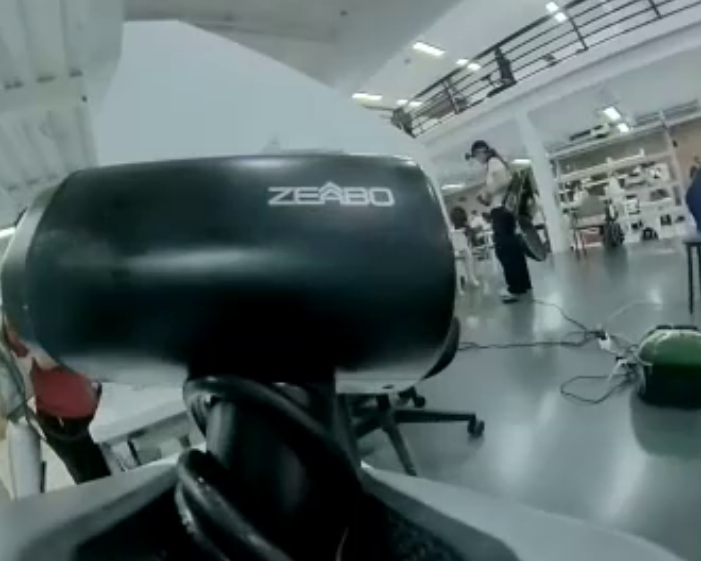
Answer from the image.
From the viewpoint of this photo, pixel [105, 109] is 1.43 m away.
The distance between the lens and pixel [66, 143] is 2.10 m.
The estimated depth of the barrel at pixel [232, 270] from the camera is 0.08 m.
When pixel [200, 43] and pixel [103, 105] are compared by distance to the camera, the closer is pixel [103, 105].
The camera sees pixel [451, 445] at a depth of 1.15 m.
Seen from the camera, pixel [192, 198] lies at a depth of 0.08 m.
